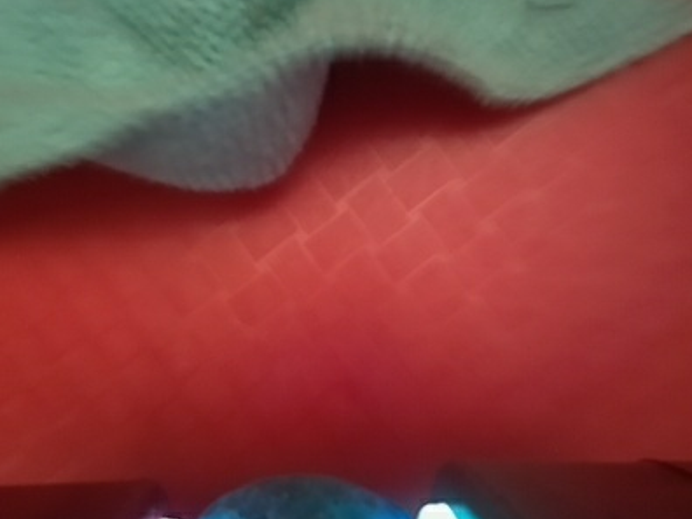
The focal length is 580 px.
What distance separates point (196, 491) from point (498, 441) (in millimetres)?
53

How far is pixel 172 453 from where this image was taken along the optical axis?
0.097 metres

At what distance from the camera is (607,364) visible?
97 millimetres

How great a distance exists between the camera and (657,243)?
0.098 meters

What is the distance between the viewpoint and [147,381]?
0.098 m

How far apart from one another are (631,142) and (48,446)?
11.5 centimetres

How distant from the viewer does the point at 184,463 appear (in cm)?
9.7

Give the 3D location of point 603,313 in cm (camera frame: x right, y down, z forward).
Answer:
(4.2, 0.9, 9.8)

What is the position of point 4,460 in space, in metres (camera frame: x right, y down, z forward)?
(-0.064, 0.037, 0.098)

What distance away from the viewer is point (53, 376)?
99 millimetres

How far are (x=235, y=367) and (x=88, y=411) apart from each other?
2.9cm

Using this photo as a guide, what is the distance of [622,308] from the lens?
0.098 meters

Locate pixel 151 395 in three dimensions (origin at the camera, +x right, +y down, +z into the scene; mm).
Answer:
(-34, 24, 98)

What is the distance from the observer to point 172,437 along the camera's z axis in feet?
0.320

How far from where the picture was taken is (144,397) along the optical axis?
0.321 feet
